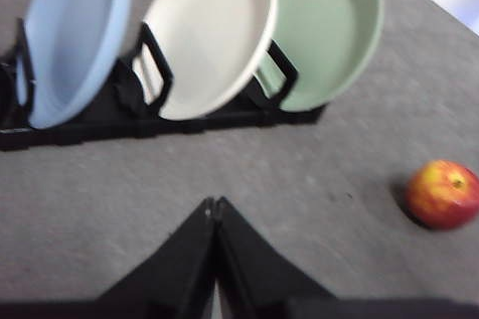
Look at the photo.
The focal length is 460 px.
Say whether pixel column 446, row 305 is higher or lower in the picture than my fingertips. lower
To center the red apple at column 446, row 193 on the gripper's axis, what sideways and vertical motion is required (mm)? right 240mm; down 166mm
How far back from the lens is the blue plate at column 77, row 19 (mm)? 456mm
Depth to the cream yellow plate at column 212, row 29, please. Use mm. 513mm
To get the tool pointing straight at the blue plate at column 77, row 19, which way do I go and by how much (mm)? left 136mm; up 6mm
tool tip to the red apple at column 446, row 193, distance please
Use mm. 422mm
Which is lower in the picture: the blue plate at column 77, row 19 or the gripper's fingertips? the gripper's fingertips
